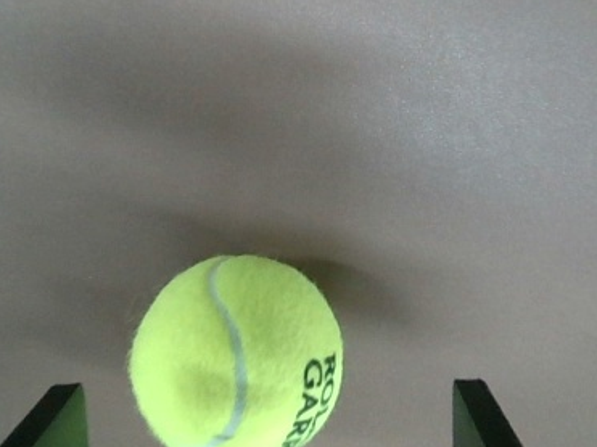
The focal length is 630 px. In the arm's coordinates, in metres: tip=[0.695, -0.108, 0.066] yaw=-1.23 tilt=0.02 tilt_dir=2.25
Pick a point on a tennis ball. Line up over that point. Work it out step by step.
Tennis ball: pixel (237, 344)
Spot straight below the gripper: (272, 377)
Offset right in the image ≈ -0.010 m
Offset up in the image ≈ 0.009 m
Image right, in the arm's axes = (cos(yaw), sin(yaw)) = (cos(-1.23), sin(-1.23)) = (0.334, -0.942)
Image up, in the arm's axes = (-sin(yaw), cos(yaw)) = (0.942, 0.334)
Move = offset right × image right + offset up × image up = -0.010 × (0.334, -0.942) + 0.009 × (0.942, 0.334) = (0.005, 0.012) m
New position = tip + move = (0.695, -0.108) + (0.005, 0.012) = (0.700, -0.096) m
Length of the move = √(0.005² + 0.012²) = 0.013 m
Already lined up (within 0.02 m)? 0.013 < 0.02, so yes
